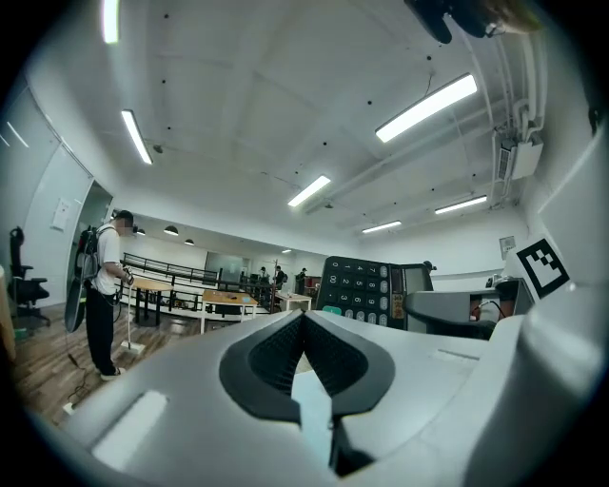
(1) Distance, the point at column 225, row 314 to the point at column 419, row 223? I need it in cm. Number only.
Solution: 614.5
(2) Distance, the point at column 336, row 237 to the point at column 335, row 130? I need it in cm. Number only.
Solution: 380.4
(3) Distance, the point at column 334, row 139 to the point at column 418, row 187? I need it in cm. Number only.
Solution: 225.5
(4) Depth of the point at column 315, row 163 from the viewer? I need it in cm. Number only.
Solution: 277.5
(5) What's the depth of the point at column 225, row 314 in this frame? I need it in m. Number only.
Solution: 3.162
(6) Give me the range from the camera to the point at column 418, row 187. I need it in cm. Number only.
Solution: 269.8
